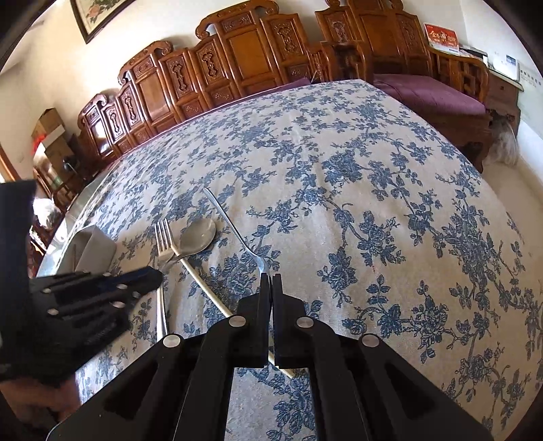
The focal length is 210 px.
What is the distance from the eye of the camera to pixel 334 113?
1.130ft

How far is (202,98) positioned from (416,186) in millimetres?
1329

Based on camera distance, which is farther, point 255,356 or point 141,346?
point 141,346

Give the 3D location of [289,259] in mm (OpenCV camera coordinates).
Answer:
(17, 26, 181)

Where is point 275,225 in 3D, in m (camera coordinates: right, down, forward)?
(0.005, -0.003, 0.210)

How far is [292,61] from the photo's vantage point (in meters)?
0.907

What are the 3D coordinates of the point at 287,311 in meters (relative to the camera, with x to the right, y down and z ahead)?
(0.008, 0.037, 0.089)

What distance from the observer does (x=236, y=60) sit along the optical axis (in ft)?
3.038

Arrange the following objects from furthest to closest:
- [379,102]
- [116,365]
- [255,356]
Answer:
[379,102], [116,365], [255,356]

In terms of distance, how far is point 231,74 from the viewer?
0.982 metres

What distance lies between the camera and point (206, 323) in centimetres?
16.3

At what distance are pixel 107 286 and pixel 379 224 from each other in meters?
0.238

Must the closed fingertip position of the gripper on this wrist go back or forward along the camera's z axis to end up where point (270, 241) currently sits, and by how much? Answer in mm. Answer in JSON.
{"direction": "forward", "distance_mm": 70}

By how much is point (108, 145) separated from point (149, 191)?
1625mm

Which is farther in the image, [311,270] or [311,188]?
[311,188]

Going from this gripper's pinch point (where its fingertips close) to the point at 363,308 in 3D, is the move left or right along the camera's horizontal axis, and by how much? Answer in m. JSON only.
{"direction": "right", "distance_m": 0.067}

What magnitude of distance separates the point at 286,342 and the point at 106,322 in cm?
9.6

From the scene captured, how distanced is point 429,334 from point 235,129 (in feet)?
1.561

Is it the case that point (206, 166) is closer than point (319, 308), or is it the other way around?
point (319, 308)

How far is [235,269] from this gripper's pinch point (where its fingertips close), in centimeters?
7.1

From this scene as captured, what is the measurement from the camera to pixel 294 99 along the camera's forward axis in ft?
1.479

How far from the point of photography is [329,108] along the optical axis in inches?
14.37

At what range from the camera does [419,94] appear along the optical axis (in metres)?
0.517

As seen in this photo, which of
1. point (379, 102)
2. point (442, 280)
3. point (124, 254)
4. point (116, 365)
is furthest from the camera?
point (379, 102)

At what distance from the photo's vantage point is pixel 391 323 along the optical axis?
120mm

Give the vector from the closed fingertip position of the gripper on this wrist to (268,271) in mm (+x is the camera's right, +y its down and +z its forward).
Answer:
(-3, 0, 48)

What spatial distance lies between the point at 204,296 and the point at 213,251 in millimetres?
50
